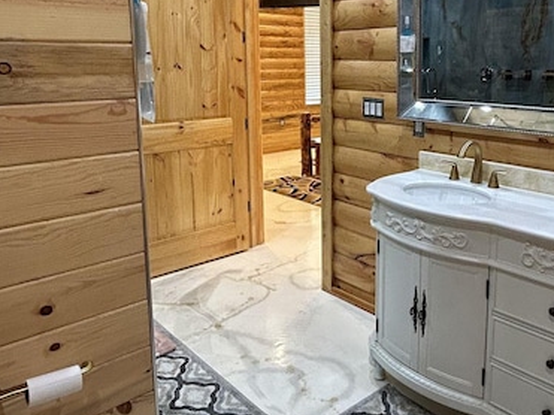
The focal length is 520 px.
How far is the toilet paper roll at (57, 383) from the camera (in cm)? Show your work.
Edge pixels: (26, 388), (89, 369)
True span ≈ 14.4 cm
Apparent span = √((89 − 26)² + (388 − 369)²) = 66 px
Distance from the camera = focal length × true span / apparent span = 520 × 14.4 / 66 = 113.5 cm
